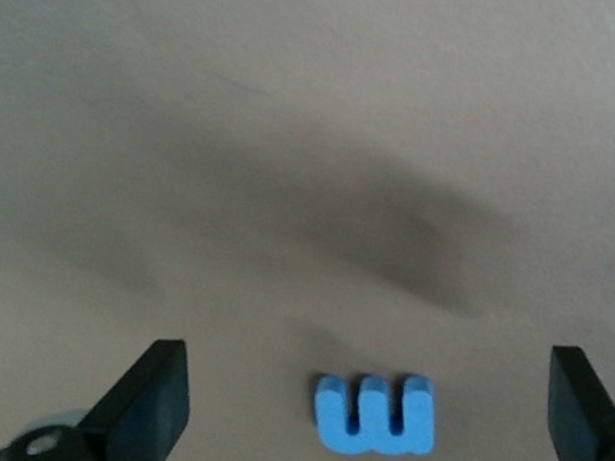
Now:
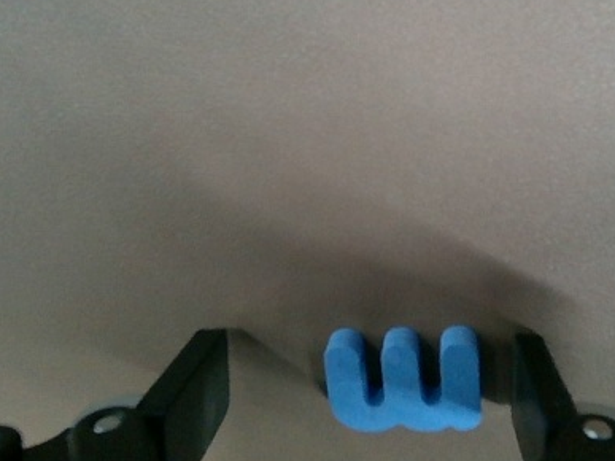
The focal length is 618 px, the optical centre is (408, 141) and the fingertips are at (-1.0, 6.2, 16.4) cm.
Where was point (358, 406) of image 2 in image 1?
[339, 434]
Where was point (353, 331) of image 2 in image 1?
[337, 377]
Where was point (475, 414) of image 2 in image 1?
[429, 441]
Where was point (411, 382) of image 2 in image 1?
[382, 419]
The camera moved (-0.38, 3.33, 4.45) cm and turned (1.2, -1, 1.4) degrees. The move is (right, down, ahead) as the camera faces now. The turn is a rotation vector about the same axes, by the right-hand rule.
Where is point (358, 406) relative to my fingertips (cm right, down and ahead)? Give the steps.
Match in image 1: (339, 434)
Lens distortion: small
With the camera's turn undone = (339, 434) rotated by (-1.2, 1, -1.4) degrees = (357, 451)
Disparity in y = 451 − 406 = 45 px
Pixels from centre = 451 − 141 = 310 px
Depth = (focal length × move down − pixels from centre × move ahead) ÷ disparity = (618 × 3.33 − 310 × 4.45) ÷ 45 = (2057.94 − 1379.5) ÷ 45 = 678.44 ÷ 45 = 15.1 cm
Right of the camera = (x − centre x) × depth ÷ focal length = (358 − 408) × 15.1 ÷ 618 = -1.2 cm
Down from the camera = (y − centre y) × depth ÷ focal length = (406 − 141) × 15.1 ÷ 618 = 6.5 cm
From the fingertips = (right, down, depth) − fingertips = (-1.2, 6.5, 15.1) − (-1.0, 6.2, 16.4) = (-0.2, 0.3, -1.3) cm
Between the fingers? yes
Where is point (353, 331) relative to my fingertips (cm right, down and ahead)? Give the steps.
Match in image 1: (337, 377)
Lens distortion: small
With the camera's turn undone = (337, 377) rotated by (-1.2, 1, -1.4) degrees = (353, 393)
Disparity in y = 393 − 331 = 62 px
Pixels from centre = 393 − 141 = 252 px
Depth = (focal length × move down − pixels from centre × move ahead) ÷ disparity = (618 × 3.33 − 252 × 4.45) ÷ 62 = (2057.94 − 1121.4) ÷ 62 = 936.54 ÷ 62 = 15.1 cm
Right of the camera = (x − centre x) × depth ÷ focal length = (353 − 408) × 15.1 ÷ 618 = -1.3 cm
Down from the camera = (y − centre y) × depth ÷ focal length = (331 − 141) × 15.1 ÷ 618 = 4.6 cm
From the fingertips = (right, down, depth) − fingertips = (-1.3, 4.6, 15.1) − (-1.0, 6.2, 16.4) = (-0.3, -1.6, -1.3) cm
Between the fingers? maybe
